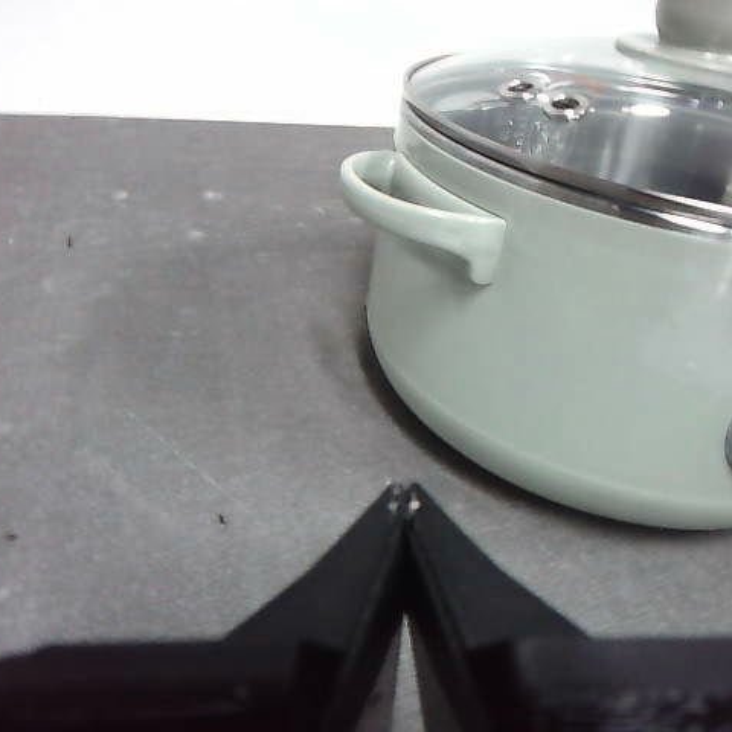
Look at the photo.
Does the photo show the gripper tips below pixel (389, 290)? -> yes
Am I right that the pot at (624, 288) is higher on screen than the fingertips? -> yes
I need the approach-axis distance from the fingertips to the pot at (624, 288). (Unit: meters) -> 0.098
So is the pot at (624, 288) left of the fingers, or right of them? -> right
